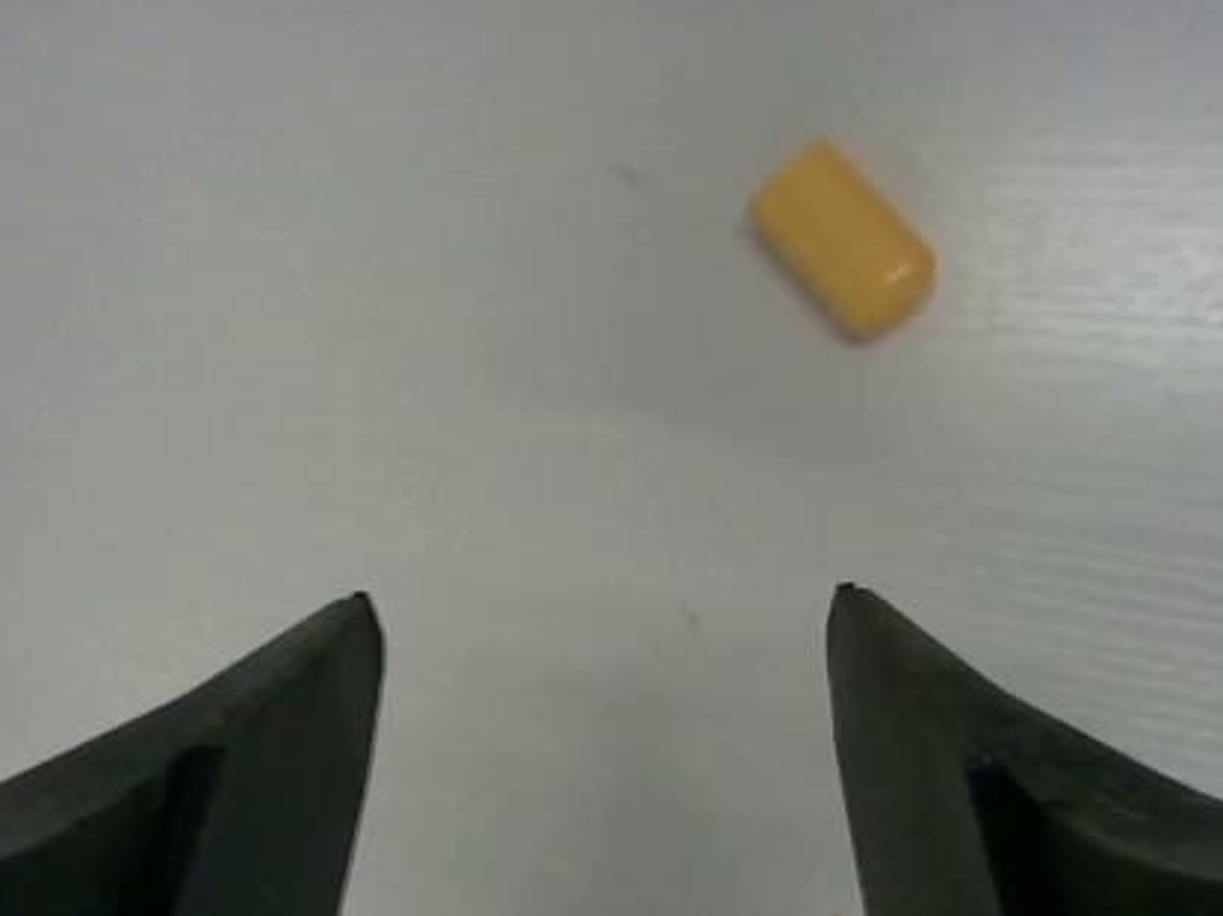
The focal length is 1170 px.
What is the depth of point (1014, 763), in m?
0.09
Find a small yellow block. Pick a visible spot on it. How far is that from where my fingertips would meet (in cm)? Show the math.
Where the fingertips would meet: at (603, 617), depth ≈ 14.9 cm
Small yellow block: at (819, 214), depth ≈ 24.7 cm
Ahead = object depth − fingertip depth = 24.7 − 14.9 = 9.8 cm
Right of the fingertips ≈ 4.2 cm
Down from the fingertips ≈ -7.3 cm
Total distance = √(ahead² + right² + down²) = √(9.8² + 4.2² + (-7.3)²) = 12.9 cm
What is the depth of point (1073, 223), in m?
0.25
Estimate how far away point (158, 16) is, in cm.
31.7
